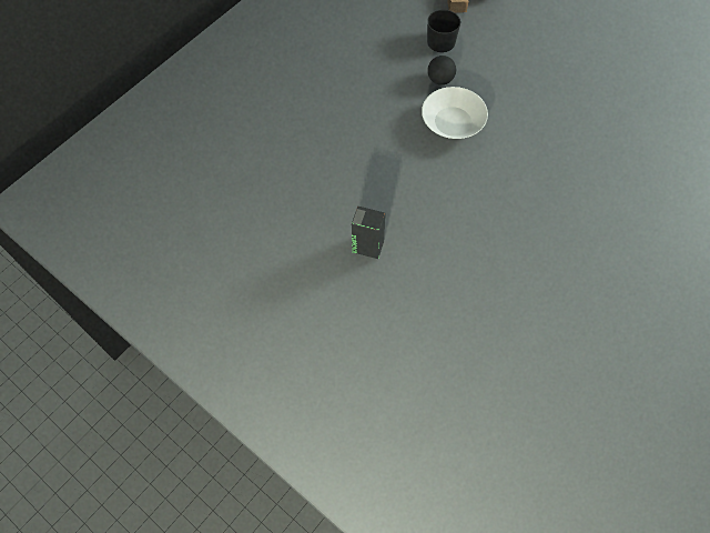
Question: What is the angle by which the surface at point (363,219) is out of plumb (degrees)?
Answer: 89

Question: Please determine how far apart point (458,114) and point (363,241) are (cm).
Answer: 27.3

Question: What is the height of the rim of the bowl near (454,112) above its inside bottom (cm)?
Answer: 2.0

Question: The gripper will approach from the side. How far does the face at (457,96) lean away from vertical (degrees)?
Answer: 44

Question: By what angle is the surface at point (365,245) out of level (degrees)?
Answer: 90

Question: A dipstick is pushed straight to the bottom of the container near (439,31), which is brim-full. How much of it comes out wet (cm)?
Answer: 3.9

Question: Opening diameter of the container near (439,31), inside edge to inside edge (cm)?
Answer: 4.8

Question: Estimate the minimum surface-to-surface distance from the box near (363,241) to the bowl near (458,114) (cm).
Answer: 17.7

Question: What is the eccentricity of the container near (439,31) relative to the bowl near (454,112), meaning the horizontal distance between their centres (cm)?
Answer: 16.1

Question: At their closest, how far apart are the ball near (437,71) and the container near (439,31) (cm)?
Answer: 3.3

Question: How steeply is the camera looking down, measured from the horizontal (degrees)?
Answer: 63

